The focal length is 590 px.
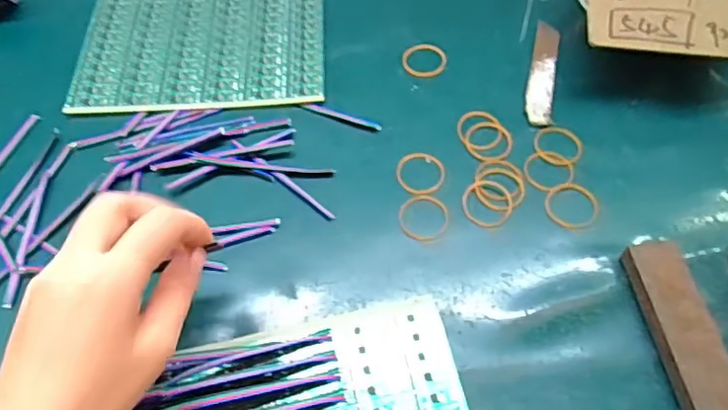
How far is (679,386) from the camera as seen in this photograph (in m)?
0.325

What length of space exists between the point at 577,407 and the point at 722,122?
25.6 centimetres

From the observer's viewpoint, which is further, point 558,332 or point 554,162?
point 554,162

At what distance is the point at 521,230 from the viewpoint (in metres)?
0.388

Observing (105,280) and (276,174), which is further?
(276,174)

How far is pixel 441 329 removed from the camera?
0.352 m

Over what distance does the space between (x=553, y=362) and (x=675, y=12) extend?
28.0 cm

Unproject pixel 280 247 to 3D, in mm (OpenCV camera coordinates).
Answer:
(-55, 28, 385)

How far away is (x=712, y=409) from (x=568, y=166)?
17.3 centimetres

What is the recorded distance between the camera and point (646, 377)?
0.338 metres

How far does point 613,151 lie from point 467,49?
0.139 metres

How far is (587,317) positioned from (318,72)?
26.1 centimetres

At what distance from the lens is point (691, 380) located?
0.320m

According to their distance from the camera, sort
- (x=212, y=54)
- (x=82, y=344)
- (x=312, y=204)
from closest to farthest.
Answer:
1. (x=82, y=344)
2. (x=312, y=204)
3. (x=212, y=54)

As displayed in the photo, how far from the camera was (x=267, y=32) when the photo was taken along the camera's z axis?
48.7 centimetres

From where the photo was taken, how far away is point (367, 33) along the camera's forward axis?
48.8 cm

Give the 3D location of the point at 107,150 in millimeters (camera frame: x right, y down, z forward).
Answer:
(-186, -39, 424)

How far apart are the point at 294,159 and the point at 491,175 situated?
13.8 cm

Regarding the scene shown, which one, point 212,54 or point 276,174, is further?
point 212,54

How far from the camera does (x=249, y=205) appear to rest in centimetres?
40.1

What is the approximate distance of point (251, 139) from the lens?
1.402 feet

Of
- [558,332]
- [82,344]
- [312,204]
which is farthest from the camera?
[312,204]

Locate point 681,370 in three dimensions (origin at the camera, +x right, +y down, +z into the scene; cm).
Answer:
(17.2, 9.0, 32.5)
